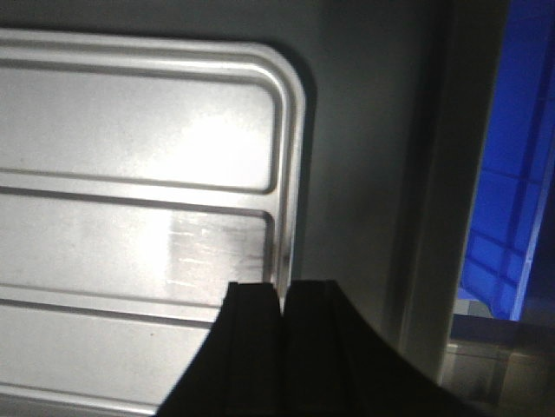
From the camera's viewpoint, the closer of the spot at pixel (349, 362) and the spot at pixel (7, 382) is the spot at pixel (349, 362).
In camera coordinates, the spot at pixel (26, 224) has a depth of 6.1 inches.
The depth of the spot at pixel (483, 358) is 8.1 inches.
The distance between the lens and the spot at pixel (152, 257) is 6.1 inches.
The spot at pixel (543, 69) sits 16.3 inches from the camera.
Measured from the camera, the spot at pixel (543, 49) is 16.7 inches away.
